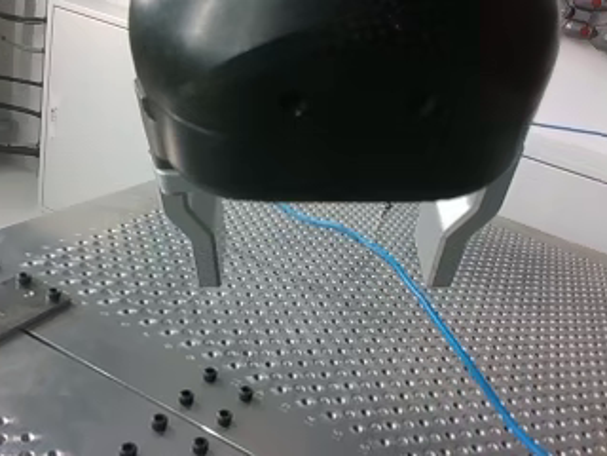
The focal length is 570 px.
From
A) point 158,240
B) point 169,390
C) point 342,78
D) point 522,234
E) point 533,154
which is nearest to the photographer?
point 342,78

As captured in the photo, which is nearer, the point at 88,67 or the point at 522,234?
the point at 522,234

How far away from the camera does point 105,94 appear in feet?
5.769

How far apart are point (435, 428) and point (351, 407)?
0.063 metres

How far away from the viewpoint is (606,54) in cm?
144.2

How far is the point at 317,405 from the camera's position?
0.411m

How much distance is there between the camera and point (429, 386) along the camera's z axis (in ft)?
1.537

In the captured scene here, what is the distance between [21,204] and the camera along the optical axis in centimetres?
199.1

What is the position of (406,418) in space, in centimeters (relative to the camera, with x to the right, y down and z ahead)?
(7.6, 14.0, 42.3)

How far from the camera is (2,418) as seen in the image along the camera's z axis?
1.071ft

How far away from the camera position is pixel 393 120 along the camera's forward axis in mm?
80

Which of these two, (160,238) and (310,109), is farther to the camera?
(160,238)

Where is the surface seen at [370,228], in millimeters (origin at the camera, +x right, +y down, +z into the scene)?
(88, 1, 760)

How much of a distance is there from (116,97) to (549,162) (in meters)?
1.221

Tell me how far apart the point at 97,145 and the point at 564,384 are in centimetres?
162.6

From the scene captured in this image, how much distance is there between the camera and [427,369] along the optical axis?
0.493 m

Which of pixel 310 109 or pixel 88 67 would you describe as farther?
pixel 88 67

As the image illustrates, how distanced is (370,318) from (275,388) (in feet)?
0.516

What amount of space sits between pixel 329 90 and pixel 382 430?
36.9 cm

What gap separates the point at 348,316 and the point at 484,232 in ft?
1.337

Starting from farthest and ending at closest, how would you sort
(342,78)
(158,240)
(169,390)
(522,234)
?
(522,234)
(158,240)
(169,390)
(342,78)

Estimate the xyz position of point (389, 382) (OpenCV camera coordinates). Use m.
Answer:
(0.069, 0.124, 0.462)

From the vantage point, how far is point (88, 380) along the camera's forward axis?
372mm
